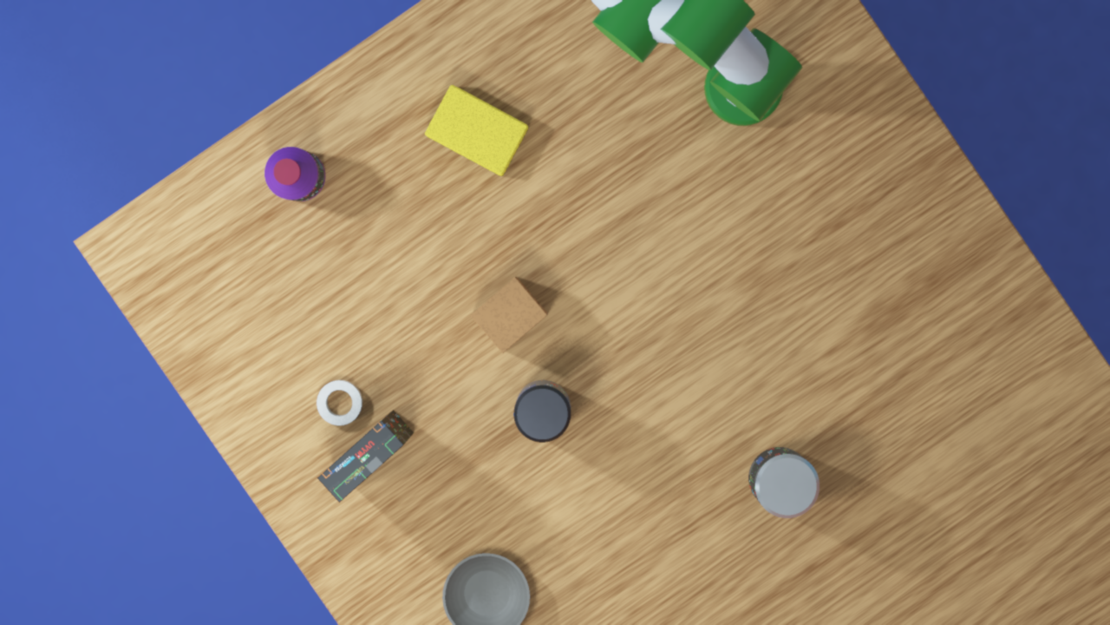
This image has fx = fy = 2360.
camera to the point at (775, 457) distance pls
=> 2.7 m
How much distance separates the camera from the point at (276, 551)?
=> 3.6 m
How far apart, point to point, are the can at (542, 411) and the bowl at (486, 592)?
=> 0.3 m
From where this photo was taken, how far away is the bowl at (486, 592)?
=> 2.8 m
What's the distance to the can at (542, 411) from the camera position?
=> 2.7 m
Estimate, in the real 3D scene, the distance from the point at (276, 551) to the point at (256, 146).
=> 1.0 m
Distance of the bottle at (295, 174) relative to the point at (1109, 160)?
=> 1.5 m
What's the z-distance of the point at (1109, 160) from the camera?
=> 3.6 m
